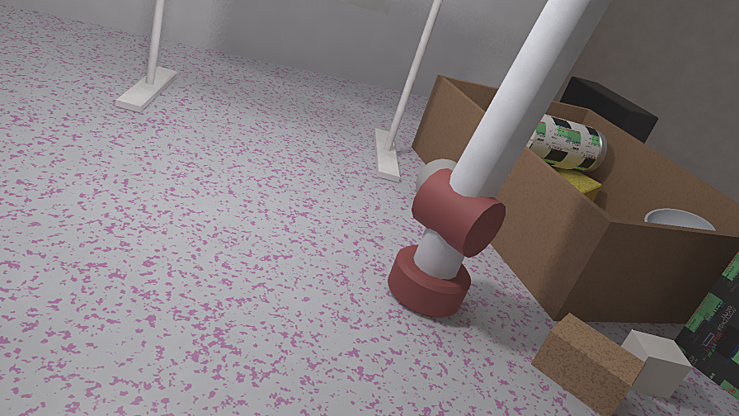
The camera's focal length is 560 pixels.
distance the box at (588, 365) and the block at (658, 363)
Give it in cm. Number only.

8.0

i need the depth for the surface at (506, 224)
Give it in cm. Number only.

65.4

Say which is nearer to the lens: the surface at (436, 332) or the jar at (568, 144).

surface at (436, 332)

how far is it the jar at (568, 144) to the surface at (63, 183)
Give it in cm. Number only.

64.9

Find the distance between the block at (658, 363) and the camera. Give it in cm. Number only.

49.4

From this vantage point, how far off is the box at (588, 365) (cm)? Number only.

46.3

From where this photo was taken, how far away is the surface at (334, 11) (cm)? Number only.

103.9

